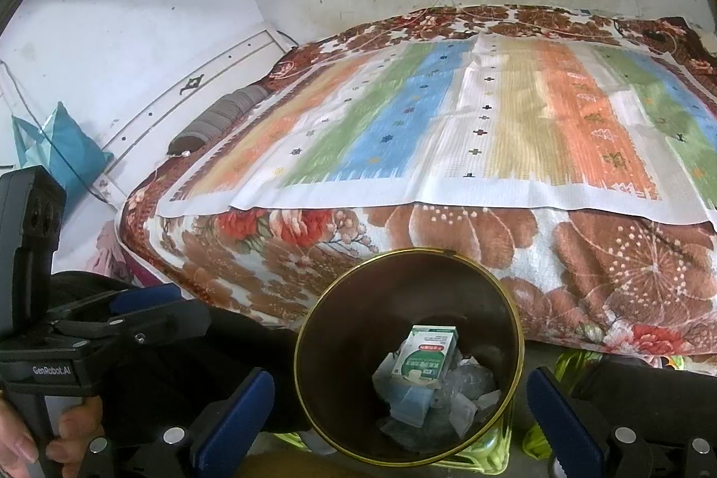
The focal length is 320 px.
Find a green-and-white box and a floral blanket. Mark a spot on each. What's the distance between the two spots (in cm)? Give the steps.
Green-and-white box: at (424, 357), depth ≈ 45.3 cm
Floral blanket: at (592, 279), depth ≈ 30.3 cm
Offset in the image plane ≈ 21.0 cm
Depth offset = 45.3 - 30.3 = 15.0 cm
Total distance = √(offset in the image plane² + depth offset²) = √(21.0² + 15.0²) = 25.8 cm
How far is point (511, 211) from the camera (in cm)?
31.8
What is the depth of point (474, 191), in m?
0.338
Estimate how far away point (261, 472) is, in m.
0.262
